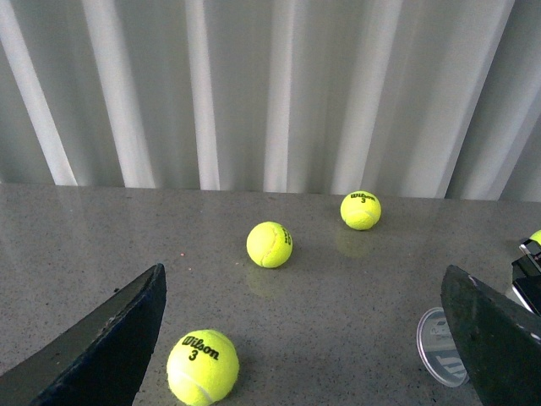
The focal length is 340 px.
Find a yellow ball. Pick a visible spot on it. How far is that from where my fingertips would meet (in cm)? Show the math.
Where the fingertips would meet: at (299, 279), depth ≈ 10.2 cm
Yellow ball: at (204, 361), depth ≈ 30.4 cm
Forward = object depth - fingertip depth = 30.4 - 10.2 = 20.2 cm
Right of the fingertips ≈ -6.9 cm
Down from the fingertips ≈ 11.8 cm
Straight-line distance = √(forward² + right² + down²) = √(20.2² + (-6.9)² + 11.8²) = 24.4 cm
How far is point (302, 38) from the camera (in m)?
0.541
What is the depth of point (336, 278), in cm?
49.6
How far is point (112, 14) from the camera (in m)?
0.509
